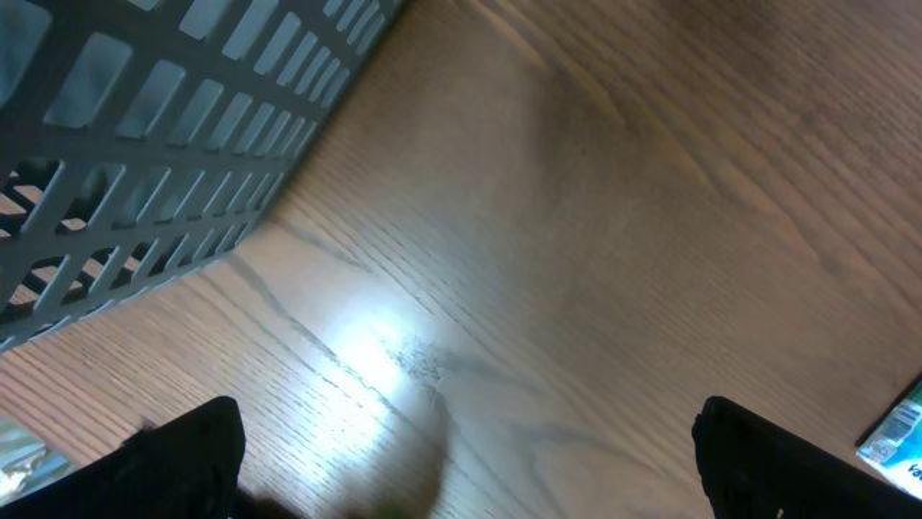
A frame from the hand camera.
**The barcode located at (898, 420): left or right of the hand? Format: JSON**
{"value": "right"}

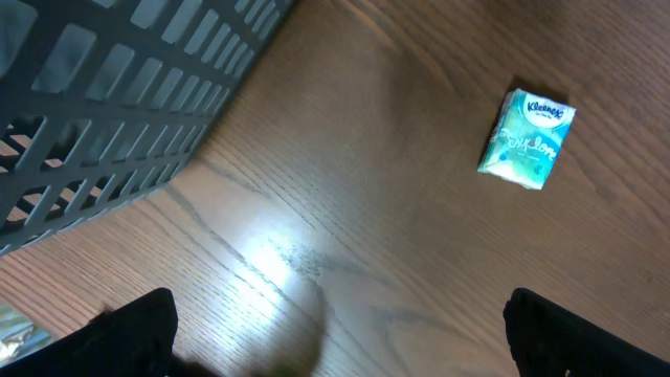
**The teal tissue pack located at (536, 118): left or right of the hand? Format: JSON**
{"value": "right"}

